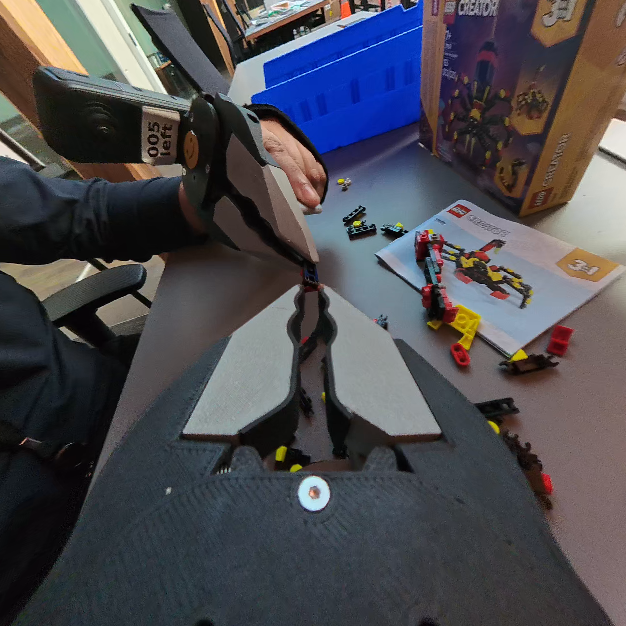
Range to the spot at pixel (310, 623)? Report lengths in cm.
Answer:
3.6 centimetres.
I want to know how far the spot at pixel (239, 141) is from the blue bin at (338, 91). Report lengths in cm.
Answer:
27.5 centimetres.
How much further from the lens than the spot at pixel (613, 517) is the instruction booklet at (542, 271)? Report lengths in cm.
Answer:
7.7 centimetres.
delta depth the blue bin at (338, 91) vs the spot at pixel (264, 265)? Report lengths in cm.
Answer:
5.9 centimetres.
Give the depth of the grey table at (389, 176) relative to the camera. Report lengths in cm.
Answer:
32.6 centimetres.
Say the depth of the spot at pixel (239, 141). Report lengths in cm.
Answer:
16.7 centimetres.
